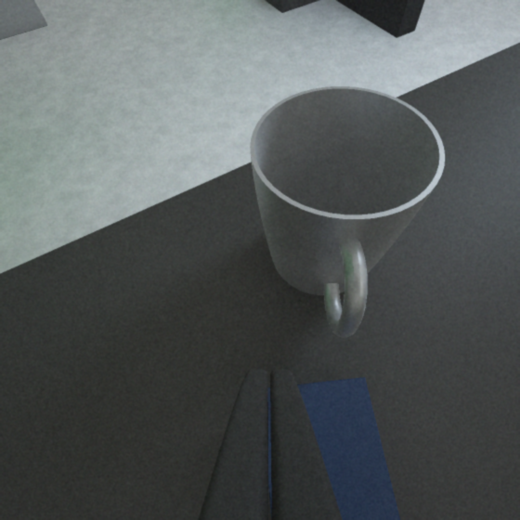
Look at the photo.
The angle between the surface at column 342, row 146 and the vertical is 4 deg.
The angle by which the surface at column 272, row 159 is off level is 86 deg.
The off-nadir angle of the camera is 30 deg.
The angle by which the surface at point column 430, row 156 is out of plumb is 1 deg.
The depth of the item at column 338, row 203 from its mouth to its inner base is 10.2 cm.
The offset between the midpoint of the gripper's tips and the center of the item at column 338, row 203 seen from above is 12.0 cm.
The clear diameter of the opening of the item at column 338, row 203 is 9.1 cm.
